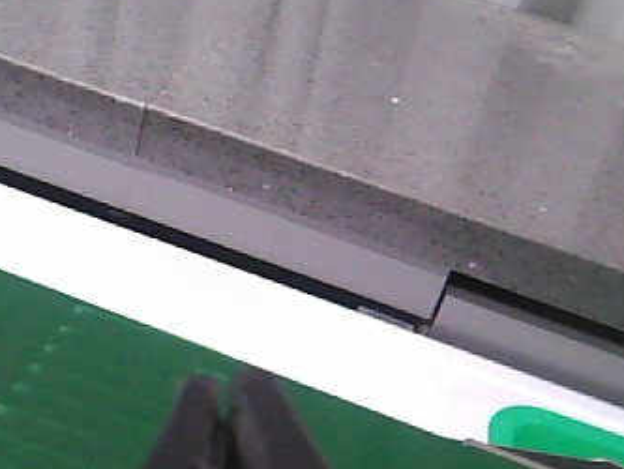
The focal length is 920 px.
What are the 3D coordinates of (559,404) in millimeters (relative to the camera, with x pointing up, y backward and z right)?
(-107, -610, 155)

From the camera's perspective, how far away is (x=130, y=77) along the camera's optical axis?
62.0 cm

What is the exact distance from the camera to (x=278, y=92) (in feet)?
2.215

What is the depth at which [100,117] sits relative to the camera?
1.955 ft

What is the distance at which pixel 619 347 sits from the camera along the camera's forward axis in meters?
0.619

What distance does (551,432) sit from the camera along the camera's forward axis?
1.736 feet

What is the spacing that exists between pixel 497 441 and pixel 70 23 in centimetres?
42.0

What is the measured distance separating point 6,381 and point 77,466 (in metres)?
0.053

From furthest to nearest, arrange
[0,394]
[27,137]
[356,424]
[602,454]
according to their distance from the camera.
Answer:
[27,137] > [602,454] > [356,424] > [0,394]

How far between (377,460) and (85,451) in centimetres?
12.6

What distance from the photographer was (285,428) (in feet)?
0.320

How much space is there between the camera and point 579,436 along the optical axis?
53.1 centimetres

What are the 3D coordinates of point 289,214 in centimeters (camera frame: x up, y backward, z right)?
(1.3, -60.9, -1.5)

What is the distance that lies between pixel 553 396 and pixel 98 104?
348 mm

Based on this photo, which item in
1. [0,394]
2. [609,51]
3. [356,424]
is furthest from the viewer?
[609,51]

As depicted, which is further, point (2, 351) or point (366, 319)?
point (366, 319)

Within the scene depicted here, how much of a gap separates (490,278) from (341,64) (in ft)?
0.847

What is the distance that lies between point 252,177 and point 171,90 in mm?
86

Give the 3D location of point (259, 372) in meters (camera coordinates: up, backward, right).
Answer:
(-0.063, -0.427, -0.024)

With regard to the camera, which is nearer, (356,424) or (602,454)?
(356,424)

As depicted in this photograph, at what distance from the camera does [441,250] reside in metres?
0.596

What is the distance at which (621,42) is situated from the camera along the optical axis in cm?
111.7

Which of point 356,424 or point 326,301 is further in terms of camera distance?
point 326,301
